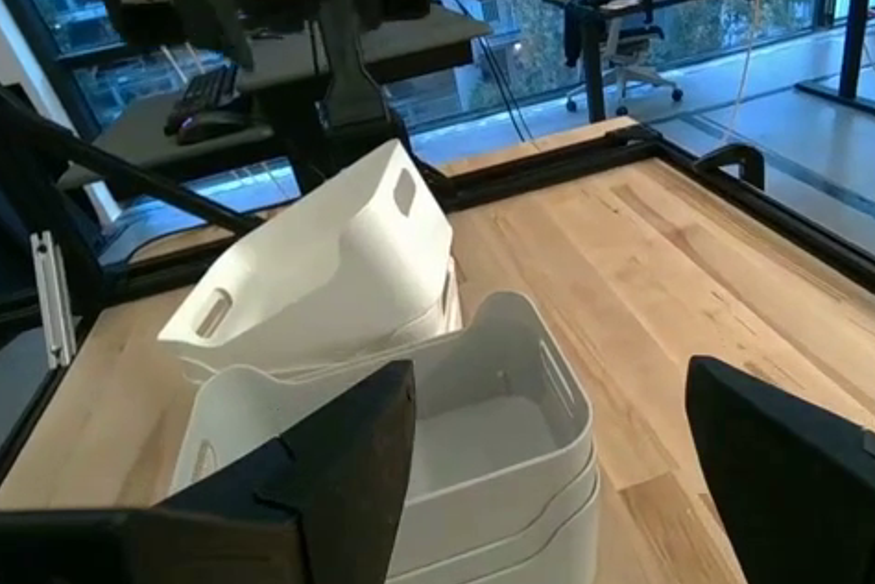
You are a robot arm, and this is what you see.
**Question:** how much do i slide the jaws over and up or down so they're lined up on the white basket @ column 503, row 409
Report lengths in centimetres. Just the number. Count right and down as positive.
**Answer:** -1.0, +16.4

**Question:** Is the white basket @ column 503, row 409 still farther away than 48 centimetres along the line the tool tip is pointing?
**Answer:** No.

